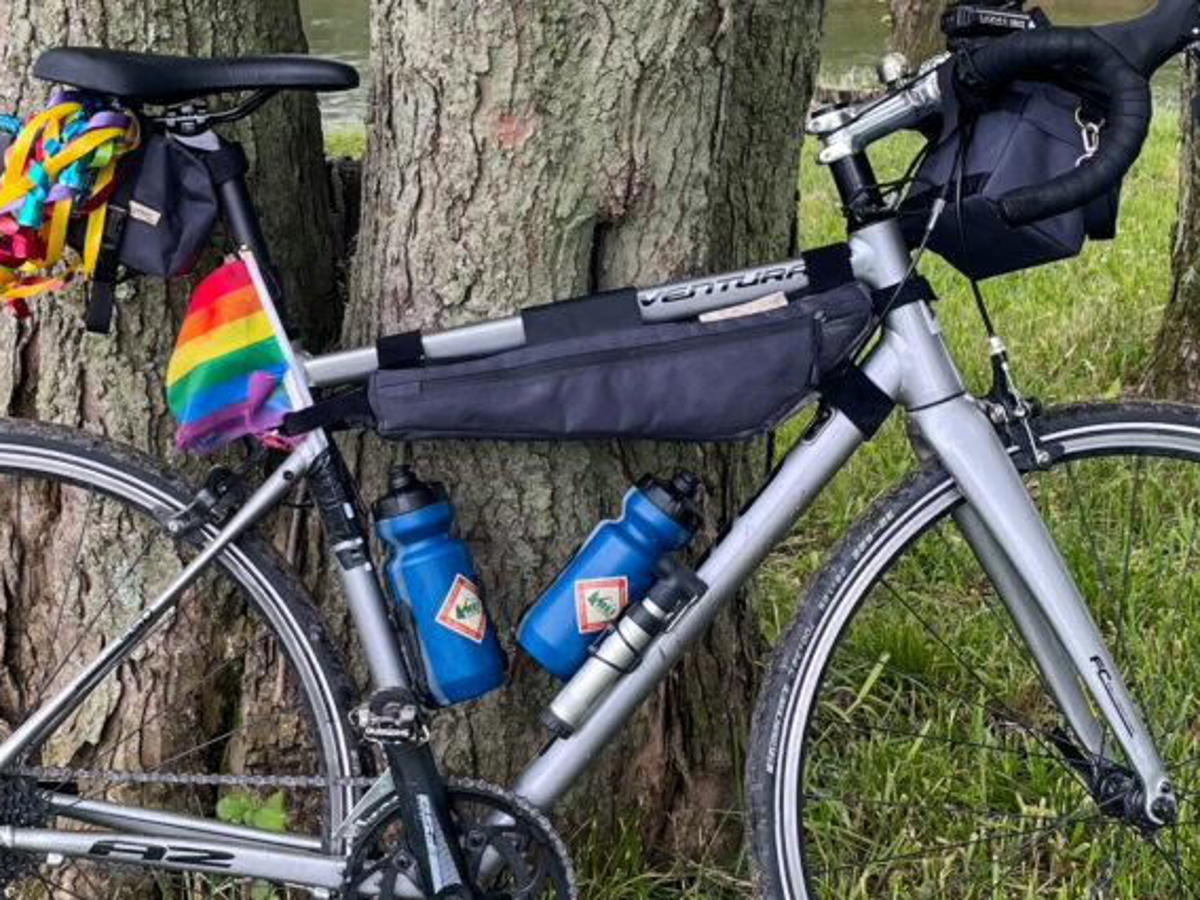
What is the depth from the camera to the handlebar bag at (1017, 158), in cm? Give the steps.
Edge pixels: (904, 197), (1119, 196)
Physical span across the line of sight ≈ 27.2 cm
Apparent span = √((1119 − 904)² + (197 − 196)²) = 215 px
Focal length ≈ 1570 px
Distance from the camera = focal length × physical span / apparent span = 1570 × 27.2 / 215 = 198.6 cm
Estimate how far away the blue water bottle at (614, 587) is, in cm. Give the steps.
Edge pixels: (691, 475), (535, 662)
Physical span across the line of sight ≈ 33.0 cm
Apparent span = √((691 − 535)² + (662 − 475)²) = 244 px
Distance from the camera = focal length × physical span / apparent span = 1570 × 33.0 / 244 = 212.3 cm
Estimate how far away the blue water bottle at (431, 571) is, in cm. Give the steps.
Edge pixels: (395, 468), (474, 698)
Physical span across the line of sight ≈ 32.9 cm
Apparent span = √((474 − 395)² + (698 − 468)²) = 243 px
Distance from the camera = focal length × physical span / apparent span = 1570 × 32.9 / 243 = 212.6 cm
